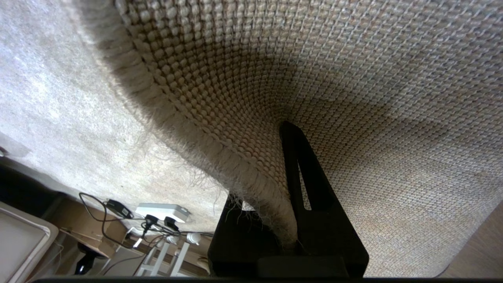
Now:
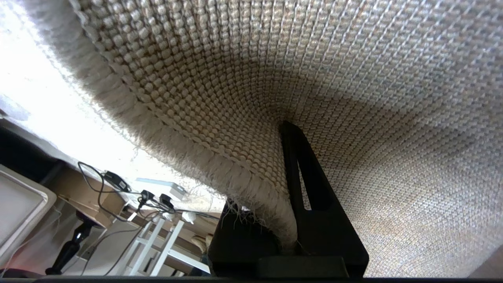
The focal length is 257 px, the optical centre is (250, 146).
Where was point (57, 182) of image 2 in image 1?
[58, 216]
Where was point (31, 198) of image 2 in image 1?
[33, 233]
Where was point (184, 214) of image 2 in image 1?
[188, 235]
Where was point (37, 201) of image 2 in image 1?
[39, 236]
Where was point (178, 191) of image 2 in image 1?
[182, 213]
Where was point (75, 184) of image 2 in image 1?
[76, 216]
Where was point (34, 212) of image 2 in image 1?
[37, 248]
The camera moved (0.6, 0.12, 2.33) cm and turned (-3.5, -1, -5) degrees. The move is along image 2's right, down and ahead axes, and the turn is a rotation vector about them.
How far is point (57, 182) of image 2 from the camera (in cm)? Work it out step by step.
In image 1: (58, 216)
Lens distortion: small
Corrected for the turn = (58, 216) rotated by (3.5, 1, 5) degrees = (63, 182)
Parallax in x = 63 - 57 = 6 px, too small to triangulate
Depth by eye ≈ 95.4 cm
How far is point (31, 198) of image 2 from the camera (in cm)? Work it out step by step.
In image 1: (33, 233)
Lens distortion: small
Corrected for the turn = (33, 233) rotated by (3.5, 1, 5) degrees = (38, 196)
Parallax in x = 38 - 31 = 7 px, too small to triangulate
Depth by eye ≈ 84.5 cm
